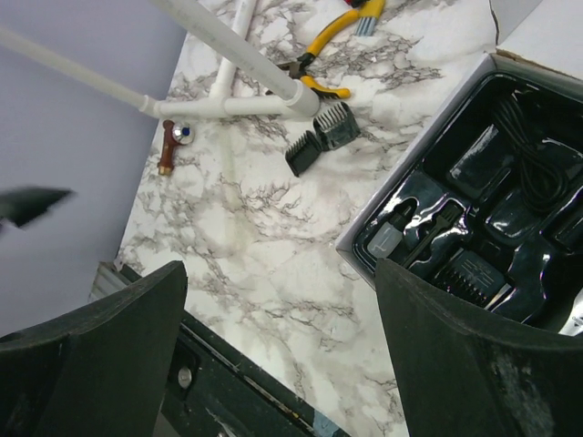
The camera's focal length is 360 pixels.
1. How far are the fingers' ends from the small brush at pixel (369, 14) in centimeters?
40.1
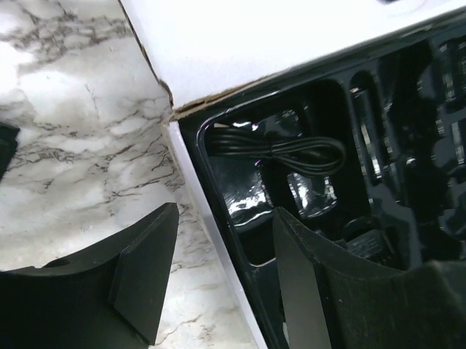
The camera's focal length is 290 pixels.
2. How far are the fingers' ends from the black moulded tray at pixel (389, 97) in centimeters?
14.3
